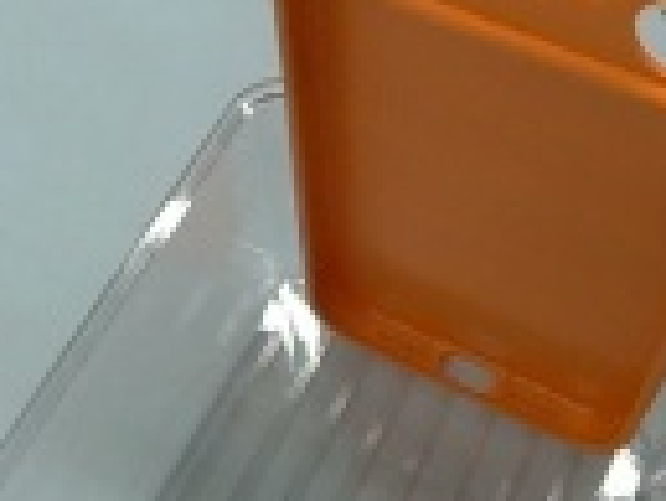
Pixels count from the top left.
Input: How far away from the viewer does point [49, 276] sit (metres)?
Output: The depth is 0.274 metres.
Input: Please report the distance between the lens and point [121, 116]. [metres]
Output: Approximately 0.294 metres.
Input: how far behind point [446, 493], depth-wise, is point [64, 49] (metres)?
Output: The gap is 0.061 metres.
